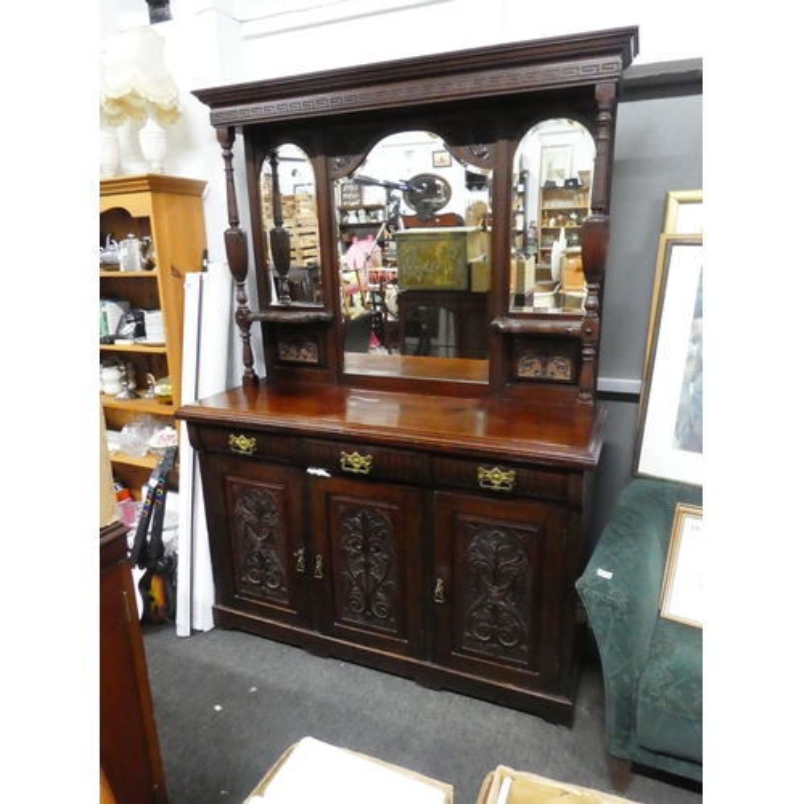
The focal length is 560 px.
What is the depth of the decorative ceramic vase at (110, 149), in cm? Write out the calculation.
Edge pixels: (109, 127), (110, 177)
True span ≈ 19.9 cm
Span in the image = √((110 − 109)² + (177 − 127)²) = 50 px
Distance from the camera = focal length × true span ÷ span in the image = 560 × 19.9 ÷ 50 = 222.9 cm
